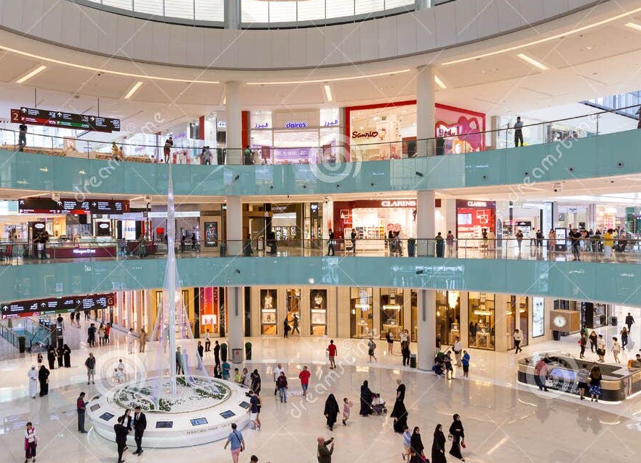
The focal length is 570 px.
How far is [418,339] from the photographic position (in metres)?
28.1

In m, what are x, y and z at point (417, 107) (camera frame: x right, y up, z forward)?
(4.27, 5.67, 28.25)

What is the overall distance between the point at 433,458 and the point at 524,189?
631 inches

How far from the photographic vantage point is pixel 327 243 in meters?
27.1

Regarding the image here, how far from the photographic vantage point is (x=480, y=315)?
3274 centimetres

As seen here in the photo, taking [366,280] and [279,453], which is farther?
[366,280]

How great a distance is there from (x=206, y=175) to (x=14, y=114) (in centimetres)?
867

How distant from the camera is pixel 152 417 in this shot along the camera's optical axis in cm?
1704

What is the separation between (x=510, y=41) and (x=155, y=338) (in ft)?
75.9

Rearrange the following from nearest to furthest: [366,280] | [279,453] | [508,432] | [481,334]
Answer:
[279,453] < [508,432] < [366,280] < [481,334]

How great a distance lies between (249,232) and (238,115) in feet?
27.8

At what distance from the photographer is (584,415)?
20.9 metres

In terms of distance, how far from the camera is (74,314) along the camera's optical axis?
39.5 meters

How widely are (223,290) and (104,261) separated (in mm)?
12843

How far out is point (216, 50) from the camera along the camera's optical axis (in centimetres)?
2707

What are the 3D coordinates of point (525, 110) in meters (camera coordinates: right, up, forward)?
(13.00, 7.76, 41.01)

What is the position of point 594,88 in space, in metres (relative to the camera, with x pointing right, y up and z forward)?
(14.48, 7.57, 34.70)

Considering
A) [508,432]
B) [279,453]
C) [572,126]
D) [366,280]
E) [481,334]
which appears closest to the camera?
[279,453]

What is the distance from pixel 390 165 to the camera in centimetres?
2681

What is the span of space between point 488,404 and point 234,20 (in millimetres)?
20520

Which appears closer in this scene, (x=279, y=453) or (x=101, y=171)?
(x=279, y=453)

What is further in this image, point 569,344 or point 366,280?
point 569,344

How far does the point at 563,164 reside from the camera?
22.0 meters
